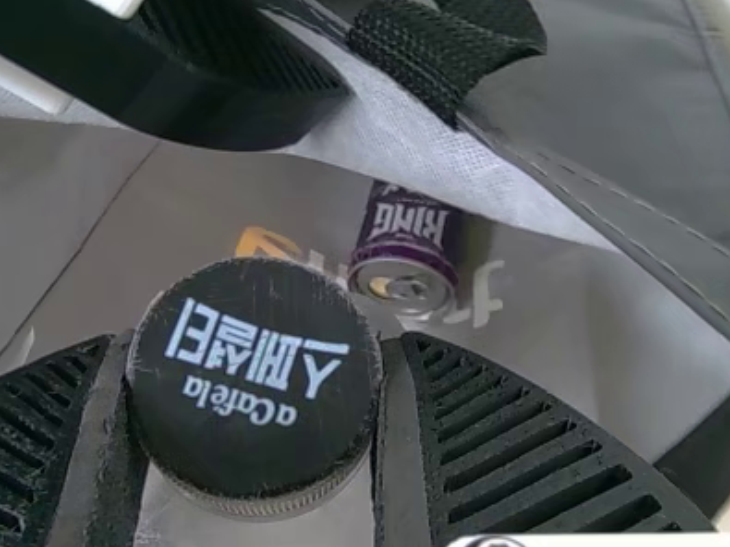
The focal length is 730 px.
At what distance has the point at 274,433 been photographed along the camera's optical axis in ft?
0.330

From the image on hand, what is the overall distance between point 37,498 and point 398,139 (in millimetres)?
139

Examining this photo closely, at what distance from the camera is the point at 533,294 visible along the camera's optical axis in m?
0.415

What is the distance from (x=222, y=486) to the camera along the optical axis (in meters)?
0.099

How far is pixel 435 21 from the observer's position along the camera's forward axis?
151mm

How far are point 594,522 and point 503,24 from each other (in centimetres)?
15.0

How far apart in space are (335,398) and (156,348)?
27 millimetres

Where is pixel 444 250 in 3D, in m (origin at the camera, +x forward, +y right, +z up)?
(0.360, 0.038, 0.011)

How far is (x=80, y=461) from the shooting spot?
0.278 feet

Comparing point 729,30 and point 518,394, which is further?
point 729,30

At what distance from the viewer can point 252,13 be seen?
175 millimetres

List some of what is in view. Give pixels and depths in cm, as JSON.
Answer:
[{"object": "black cap", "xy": [255, 379], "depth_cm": 10.3}, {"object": "purple can", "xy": [409, 250], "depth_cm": 35.1}]

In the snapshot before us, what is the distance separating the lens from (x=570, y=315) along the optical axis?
410mm

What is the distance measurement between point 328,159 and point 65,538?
0.517 ft

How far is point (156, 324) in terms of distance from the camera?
0.105 m

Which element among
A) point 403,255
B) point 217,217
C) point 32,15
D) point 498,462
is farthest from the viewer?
point 217,217

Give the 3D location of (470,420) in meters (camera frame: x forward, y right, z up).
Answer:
(0.098, 0.014, -0.020)

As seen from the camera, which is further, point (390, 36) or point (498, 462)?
point (390, 36)
